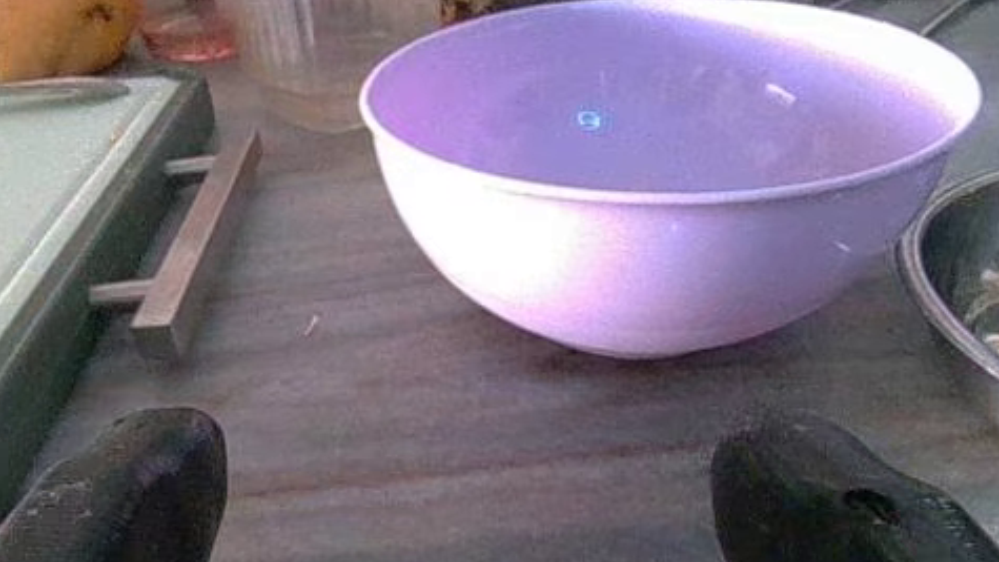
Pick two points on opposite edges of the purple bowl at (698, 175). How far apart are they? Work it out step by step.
Real span ≈ 10.9 cm
Edge pixels: (389, 187), (943, 166)
Span in pixels = √((943 − 389)² + (187 − 166)²) = 554 px
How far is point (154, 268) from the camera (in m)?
0.27
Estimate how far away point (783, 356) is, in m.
0.21
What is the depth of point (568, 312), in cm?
17.9
